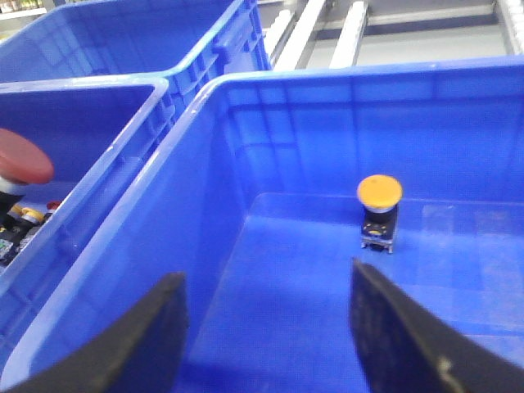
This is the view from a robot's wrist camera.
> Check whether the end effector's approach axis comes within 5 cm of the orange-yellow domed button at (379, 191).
No
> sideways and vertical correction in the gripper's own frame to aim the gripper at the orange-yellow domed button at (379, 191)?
Right: 10.2 cm, down: 5.4 cm
